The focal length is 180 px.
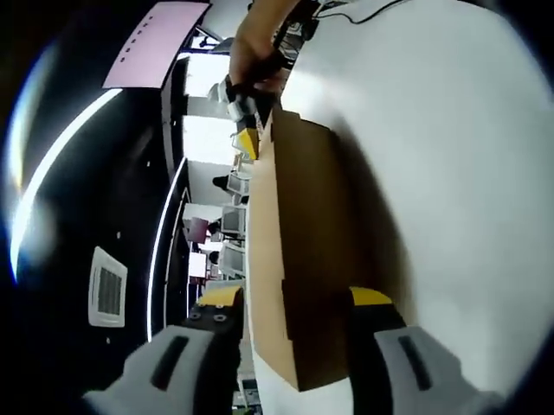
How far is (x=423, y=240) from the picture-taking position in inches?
4.31

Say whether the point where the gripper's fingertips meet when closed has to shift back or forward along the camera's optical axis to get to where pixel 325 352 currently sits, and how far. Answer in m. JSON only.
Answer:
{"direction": "back", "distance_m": 0.030}

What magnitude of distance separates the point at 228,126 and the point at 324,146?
497.2cm

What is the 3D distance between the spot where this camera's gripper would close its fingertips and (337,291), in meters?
0.04

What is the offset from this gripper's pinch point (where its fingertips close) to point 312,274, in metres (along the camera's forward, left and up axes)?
(0.002, -0.022, 0.004)

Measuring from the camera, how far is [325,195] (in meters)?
0.17

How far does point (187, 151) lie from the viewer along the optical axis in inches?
185.44

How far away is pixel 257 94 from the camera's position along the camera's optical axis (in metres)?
0.25

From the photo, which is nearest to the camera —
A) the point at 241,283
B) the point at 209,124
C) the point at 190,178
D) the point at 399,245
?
the point at 399,245

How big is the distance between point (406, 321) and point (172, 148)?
5.38m

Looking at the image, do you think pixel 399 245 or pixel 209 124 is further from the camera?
pixel 209 124

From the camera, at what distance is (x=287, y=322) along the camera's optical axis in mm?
99

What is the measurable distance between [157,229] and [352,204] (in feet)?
15.12

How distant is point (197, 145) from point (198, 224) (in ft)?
8.99

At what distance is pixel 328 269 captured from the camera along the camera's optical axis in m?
0.13

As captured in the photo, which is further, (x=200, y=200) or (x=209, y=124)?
(x=200, y=200)

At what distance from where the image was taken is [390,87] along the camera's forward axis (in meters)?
0.14

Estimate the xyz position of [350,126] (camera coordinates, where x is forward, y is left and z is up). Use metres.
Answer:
(0.218, -0.086, 0.114)

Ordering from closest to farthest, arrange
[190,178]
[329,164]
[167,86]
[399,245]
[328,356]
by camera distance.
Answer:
[328,356] < [399,245] < [329,164] < [167,86] < [190,178]

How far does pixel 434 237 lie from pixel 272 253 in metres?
0.13

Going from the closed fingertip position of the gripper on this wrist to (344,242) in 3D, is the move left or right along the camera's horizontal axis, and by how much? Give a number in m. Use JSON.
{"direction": "right", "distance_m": 0.055}

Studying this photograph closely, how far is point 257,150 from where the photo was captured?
25.8 cm

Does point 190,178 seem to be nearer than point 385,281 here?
No

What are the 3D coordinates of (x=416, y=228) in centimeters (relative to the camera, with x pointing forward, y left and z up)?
(11.8, -10.3, -1.4)

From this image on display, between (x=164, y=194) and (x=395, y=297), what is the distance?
492.3 cm

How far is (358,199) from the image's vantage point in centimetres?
19.3

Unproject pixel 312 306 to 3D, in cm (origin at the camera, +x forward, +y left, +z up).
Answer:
(11.0, -1.8, -6.4)
